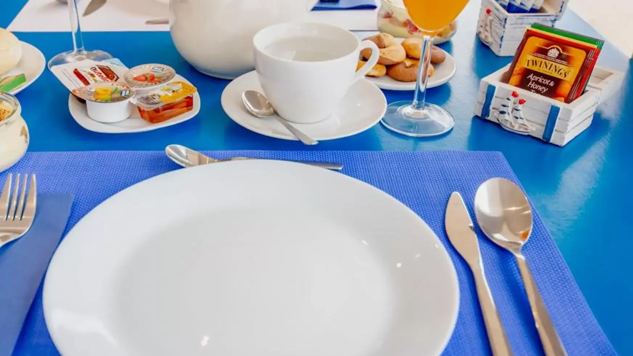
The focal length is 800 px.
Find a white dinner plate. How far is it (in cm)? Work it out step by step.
Pixel: (250, 297)
Edges: (44, 297), (457, 297)
Apparent span = 457 - 44 = 413 px
Real span: about 23.4 cm
Distance = focal length * real span / apparent span = 800 * 23.4 / 413 = 45.3 cm
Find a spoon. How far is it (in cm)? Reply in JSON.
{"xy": [513, 234], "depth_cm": 52.0}
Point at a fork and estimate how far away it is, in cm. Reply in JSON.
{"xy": [0, 234], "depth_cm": 51.8}
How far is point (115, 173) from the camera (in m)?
0.595
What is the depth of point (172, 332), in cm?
43.8
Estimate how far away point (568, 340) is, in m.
0.448
